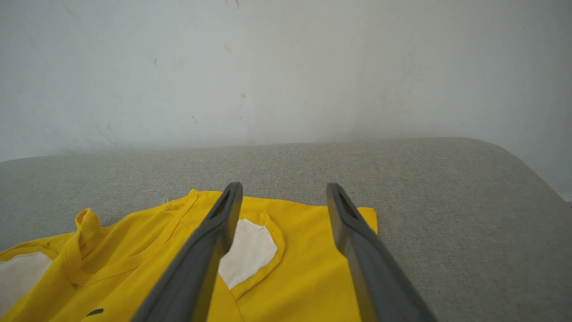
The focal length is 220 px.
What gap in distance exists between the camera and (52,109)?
494mm

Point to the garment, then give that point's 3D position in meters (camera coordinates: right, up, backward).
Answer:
(304, 269), at (0.018, -0.095, -0.190)

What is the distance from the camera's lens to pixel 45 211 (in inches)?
11.16

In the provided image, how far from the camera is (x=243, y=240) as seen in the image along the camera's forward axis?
215mm

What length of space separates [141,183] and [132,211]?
0.192 feet

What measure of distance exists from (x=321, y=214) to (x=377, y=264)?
0.168 meters

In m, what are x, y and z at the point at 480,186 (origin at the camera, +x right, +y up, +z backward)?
(0.236, -0.032, -0.257)

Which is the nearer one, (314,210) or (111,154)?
(314,210)

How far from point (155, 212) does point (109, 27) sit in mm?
338

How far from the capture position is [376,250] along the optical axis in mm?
73

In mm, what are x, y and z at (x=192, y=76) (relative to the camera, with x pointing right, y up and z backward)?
(-168, 153, -407)

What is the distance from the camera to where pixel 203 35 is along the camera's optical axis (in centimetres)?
35.7

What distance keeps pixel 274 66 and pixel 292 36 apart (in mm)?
56

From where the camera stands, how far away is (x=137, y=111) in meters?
0.471

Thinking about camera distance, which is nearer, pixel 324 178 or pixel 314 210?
pixel 314 210

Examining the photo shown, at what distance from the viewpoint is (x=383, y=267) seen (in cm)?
6.7

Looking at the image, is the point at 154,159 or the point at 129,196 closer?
the point at 129,196

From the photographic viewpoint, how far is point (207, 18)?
0.339 metres
